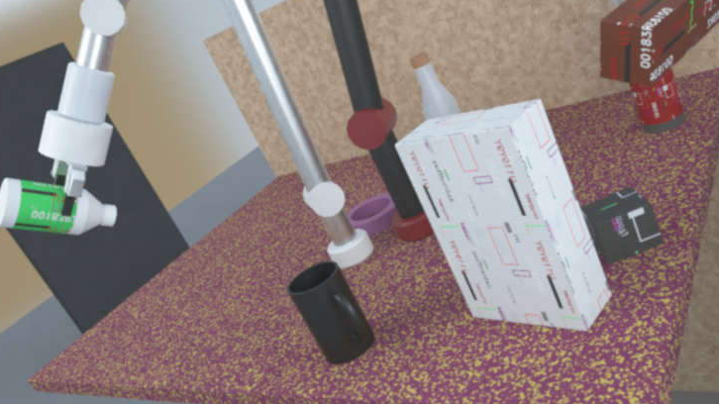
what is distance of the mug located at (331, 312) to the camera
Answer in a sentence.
The depth is 29.1 in.
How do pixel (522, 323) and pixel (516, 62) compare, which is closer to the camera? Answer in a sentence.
Pixel (522, 323) is nearer.
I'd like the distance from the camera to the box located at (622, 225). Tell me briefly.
26.9 in, roughly.
